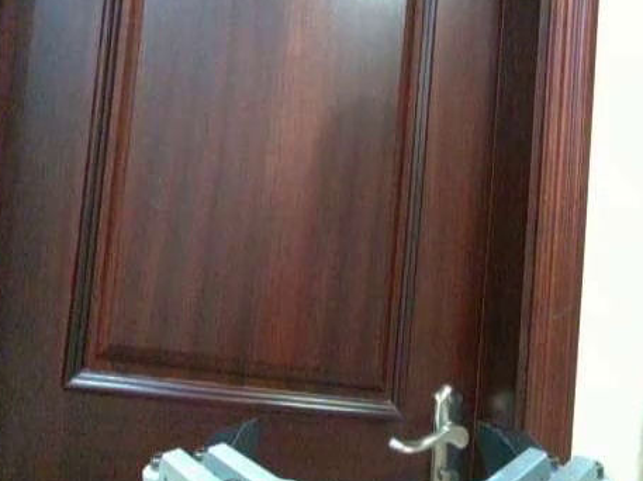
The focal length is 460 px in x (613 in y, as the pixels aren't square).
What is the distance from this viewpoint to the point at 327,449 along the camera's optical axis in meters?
0.620

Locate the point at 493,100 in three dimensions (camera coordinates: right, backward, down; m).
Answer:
(0.269, -0.708, -0.163)

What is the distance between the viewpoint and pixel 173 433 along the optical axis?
0.586 metres

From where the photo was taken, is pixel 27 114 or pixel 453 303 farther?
pixel 453 303

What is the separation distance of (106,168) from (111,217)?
4.8 centimetres

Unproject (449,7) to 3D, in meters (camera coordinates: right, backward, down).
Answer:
(0.199, -0.710, -0.268)

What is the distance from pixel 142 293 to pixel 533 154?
539 mm

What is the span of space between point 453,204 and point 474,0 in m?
0.246

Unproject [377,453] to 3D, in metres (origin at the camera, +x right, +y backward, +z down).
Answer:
(0.081, -0.633, 0.228)

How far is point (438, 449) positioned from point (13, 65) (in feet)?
2.190

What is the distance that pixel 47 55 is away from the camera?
1.959 ft

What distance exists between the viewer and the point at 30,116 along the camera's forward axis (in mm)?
587

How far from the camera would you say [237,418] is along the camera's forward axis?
0.602 meters

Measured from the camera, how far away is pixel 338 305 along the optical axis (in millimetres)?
641

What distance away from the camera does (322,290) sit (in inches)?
25.18

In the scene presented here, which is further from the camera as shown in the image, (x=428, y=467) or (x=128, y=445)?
(x=428, y=467)

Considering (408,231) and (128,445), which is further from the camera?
(408,231)

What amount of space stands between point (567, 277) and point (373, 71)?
0.347 meters

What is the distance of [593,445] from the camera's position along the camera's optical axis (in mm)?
589

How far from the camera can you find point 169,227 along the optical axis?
0.610 metres

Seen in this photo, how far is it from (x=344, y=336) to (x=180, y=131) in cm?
30.3
